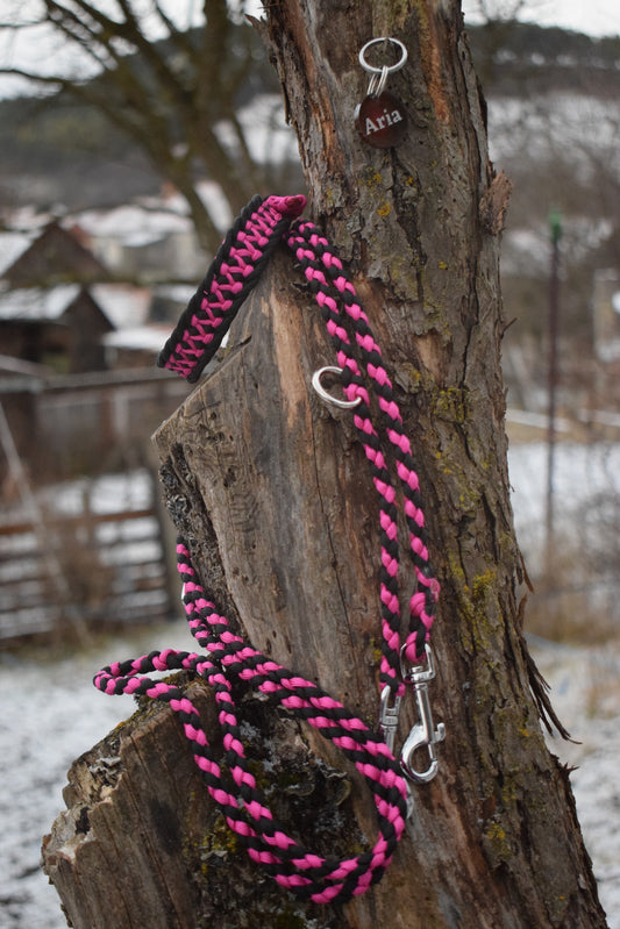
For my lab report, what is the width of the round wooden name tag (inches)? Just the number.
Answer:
1.1
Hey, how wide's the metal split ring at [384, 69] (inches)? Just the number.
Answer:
0.9
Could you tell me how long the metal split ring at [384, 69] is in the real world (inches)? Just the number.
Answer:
1.3
